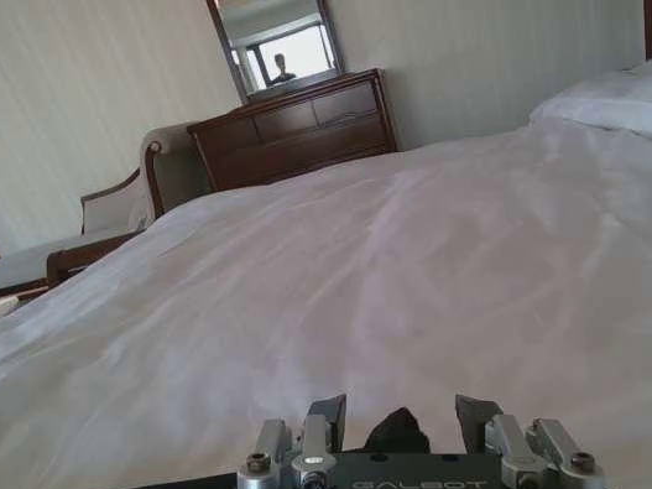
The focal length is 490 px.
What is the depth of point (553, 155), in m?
0.74
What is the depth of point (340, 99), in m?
2.68
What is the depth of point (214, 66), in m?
3.10
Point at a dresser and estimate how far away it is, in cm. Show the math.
Pixel: (323, 124)
Opposite edges: (202, 156), (387, 108)
Size in the image = sqrt((387 - 202)^2 + (156 - 108)^2) = 191 px
True size: about 112.9 cm
Depth = focal length * true size / size in the image = 490 * 112.9 / 191 = 289.6 cm
